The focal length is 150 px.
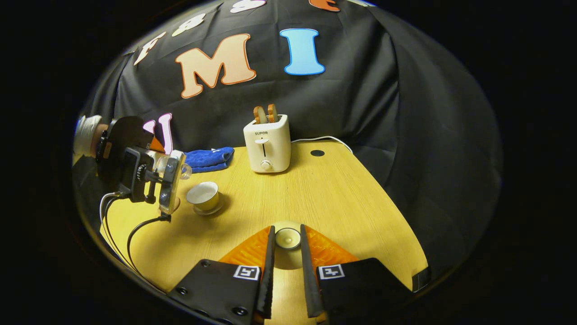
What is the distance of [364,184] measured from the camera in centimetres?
34.3

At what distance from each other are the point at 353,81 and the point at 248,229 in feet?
2.17

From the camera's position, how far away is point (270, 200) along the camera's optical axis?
33.6cm

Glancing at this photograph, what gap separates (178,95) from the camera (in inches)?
18.36

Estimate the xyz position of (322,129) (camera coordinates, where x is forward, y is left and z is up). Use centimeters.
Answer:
(59.3, -14.4, 18.2)

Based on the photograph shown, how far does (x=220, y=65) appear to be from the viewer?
0.42 meters

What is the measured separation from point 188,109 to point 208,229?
64.8 cm

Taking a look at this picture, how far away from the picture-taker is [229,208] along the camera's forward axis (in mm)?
317

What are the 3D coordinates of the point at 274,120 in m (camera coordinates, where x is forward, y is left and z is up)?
(0.445, 0.047, 0.168)

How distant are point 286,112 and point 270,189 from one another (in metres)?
0.39

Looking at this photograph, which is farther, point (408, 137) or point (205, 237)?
point (408, 137)

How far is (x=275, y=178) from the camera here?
42.3 cm

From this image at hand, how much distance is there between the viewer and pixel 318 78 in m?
0.47

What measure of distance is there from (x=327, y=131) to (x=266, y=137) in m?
0.33

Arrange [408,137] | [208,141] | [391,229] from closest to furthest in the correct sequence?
1. [391,229]
2. [408,137]
3. [208,141]

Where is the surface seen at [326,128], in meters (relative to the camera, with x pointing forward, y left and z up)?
(0.589, -0.157, 0.186)

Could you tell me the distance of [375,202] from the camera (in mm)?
279

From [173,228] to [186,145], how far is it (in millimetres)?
607

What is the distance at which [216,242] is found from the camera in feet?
0.73

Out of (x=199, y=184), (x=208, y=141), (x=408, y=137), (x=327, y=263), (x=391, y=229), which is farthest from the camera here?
(x=208, y=141)

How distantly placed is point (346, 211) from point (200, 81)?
77.0 centimetres

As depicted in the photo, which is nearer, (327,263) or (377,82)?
(327,263)
